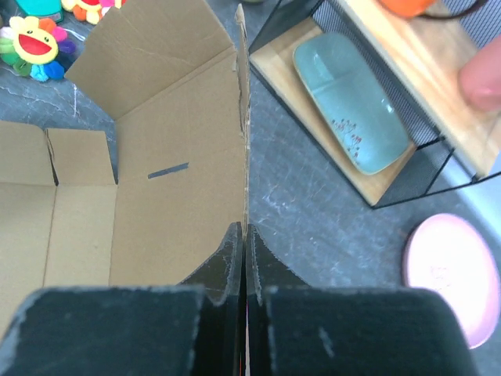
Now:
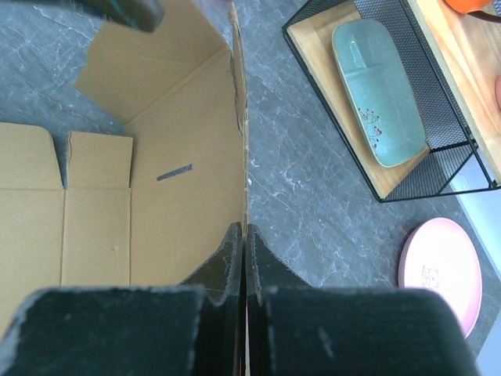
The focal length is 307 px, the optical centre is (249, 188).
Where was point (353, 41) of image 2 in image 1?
[316, 57]
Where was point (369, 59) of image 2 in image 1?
[335, 70]
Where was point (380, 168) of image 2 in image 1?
[365, 176]
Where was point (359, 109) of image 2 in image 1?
[333, 121]
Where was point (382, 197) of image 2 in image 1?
[373, 204]
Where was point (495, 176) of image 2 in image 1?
[475, 169]
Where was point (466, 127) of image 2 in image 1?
[435, 126]
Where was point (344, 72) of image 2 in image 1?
[310, 89]
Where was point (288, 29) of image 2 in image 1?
[249, 57]
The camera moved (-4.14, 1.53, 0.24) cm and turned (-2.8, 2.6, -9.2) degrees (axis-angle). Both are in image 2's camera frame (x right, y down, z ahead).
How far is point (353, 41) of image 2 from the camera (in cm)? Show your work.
Same point in image 1: (316, 57)
Lens distortion: small
Without the rotation = (316, 57) rotated by (2.8, -2.6, 9.2) degrees = (324, 52)
Disparity in x = 324 − 353 = -29 px
Pixels from centre = 324 − 249 = 75 px
Depth = (focal length × move right − pixels from centre × move ahead) / disparity = (307 × (-4.14) − 75 × 0.24) / (-29) = (-1270.98 − 18) / (-29) = -1288.98 / (-29) = 44.4 cm
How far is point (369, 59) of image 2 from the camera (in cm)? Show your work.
Same point in image 1: (335, 70)
Lens distortion: small
Without the rotation = (335, 70) rotated by (2.8, -2.6, 9.2) degrees = (341, 69)
Disparity in x = 341 − 369 = -28 px
Pixels from centre = 341 − 249 = 92 px
Depth = (focal length × move right − pixels from centre × move ahead) / disparity = (307 × (-4.14) − 92 × 0.24) / (-28) = (-1270.98 − 22.08) / (-28) = -1293.06 / (-28) = 46.2 cm
